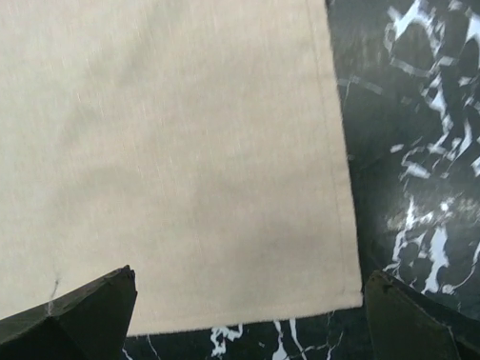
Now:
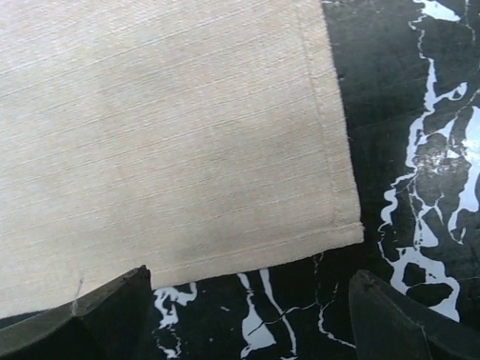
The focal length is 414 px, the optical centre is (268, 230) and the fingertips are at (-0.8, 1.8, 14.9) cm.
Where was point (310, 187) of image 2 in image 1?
[329, 267]
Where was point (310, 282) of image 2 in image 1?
[323, 330]
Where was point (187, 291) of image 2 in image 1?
[235, 330]
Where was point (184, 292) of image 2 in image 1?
[233, 331]
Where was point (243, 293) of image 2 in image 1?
[275, 335]
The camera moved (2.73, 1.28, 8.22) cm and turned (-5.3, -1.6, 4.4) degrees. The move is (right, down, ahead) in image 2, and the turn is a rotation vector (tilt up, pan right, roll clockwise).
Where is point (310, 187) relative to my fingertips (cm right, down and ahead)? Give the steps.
In image 1: (329, 267)
Lens distortion: small
Corrected for the turn = (329, 267) rotated by (5.3, 1.6, -4.4) degrees = (342, 223)
Shift in y = 223 - 187 = 36 px
Pixels from centre = 223 - 230 = -7 px
Depth = (focal length * move down - pixels from centre * move ahead) / shift = (414 * 1.28 - (-7) * 8.22) / 36 = (529.92 - (-57.54)) / 36 = 587.46 / 36 = 16.3 cm
Right of the camera = (x - centre x) * depth / focal length = (310 - 268) * 16.3 / 414 = 1.7 cm
Down from the camera = (y - centre y) * depth / focal length = (187 - 230) * 16.3 / 414 = -1.7 cm
Offset = (right, down, depth) - fingertips = (1.7, -1.7, 16.3) - (-0.8, 1.8, 14.9) = (2.5, -3.5, 1.4) cm
Would the fingertips close on that exact spot? no
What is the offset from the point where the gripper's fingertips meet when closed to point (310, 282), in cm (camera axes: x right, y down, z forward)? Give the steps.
In image 1: (323, 330)
Lens distortion: small
Corrected for the turn = (323, 330) rotated by (5.3, 1.6, -4.4) degrees = (340, 286)
Shift in x = 340 - 310 = 30 px
Pixels from centre = 340 - 268 = 72 px
Depth = (focal length * move right - pixels from centre * move ahead) / shift = (414 * 2.73 - 72 * 8.22) / 30 = (1130.22 - 591.84) / 30 = 538.38 / 30 = 17.9 cm
Right of the camera = (x - centre x) * depth / focal length = (310 - 268) * 17.9 / 414 = 1.8 cm
Down from the camera = (y - centre y) * depth / focal length = (282 - 230) * 17.9 / 414 = 2.2 cm
Offset = (right, down, depth) - fingertips = (1.8, 2.2, 17.9) - (-0.8, 1.8, 14.9) = (2.6, 0.4, 3.0) cm
Would the fingertips close on that exact spot? no
